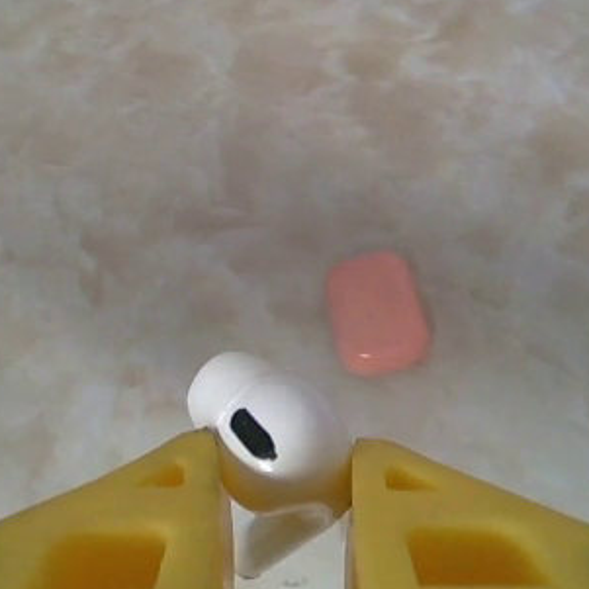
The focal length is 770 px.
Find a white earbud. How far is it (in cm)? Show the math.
Pixel: (282, 437)
Endpoints: (221, 470), (346, 432)
Size in the image = √((346 − 221)² + (470 − 432)²) = 131 px
Real size ≈ 1.4 cm
Depth = focal length × real size / size in the image = 770 × 1.4 / 131 = 8.2 cm
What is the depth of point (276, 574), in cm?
32.5
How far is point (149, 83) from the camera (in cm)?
52.1
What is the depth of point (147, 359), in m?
0.399
